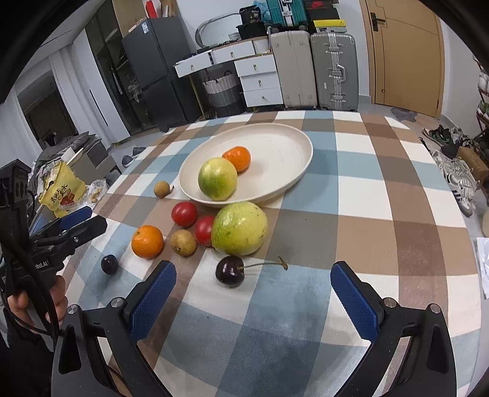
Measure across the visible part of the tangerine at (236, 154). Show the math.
True size ≈ 3.9 cm
Opposite edges: (230, 148), (248, 167)
Apparent size = √((248 − 230)² + (167 − 148)²) = 26 px
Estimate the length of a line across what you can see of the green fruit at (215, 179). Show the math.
True size ≈ 5.4 cm
Opposite edges: (197, 179), (237, 179)
Apparent size = 237 − 197 = 40 px
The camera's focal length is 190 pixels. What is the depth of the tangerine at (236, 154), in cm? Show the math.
Distance from the camera = focal length × true size / apparent size = 190 × 3.9 / 26 = 28.5 cm
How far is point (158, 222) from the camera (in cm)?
26.5
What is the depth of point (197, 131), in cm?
48.1
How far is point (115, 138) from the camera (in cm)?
303.1
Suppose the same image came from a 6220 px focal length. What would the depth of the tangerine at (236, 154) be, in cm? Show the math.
Distance from the camera = focal length × true size / apparent size = 6220 × 3.9 / 26 = 933.0 cm
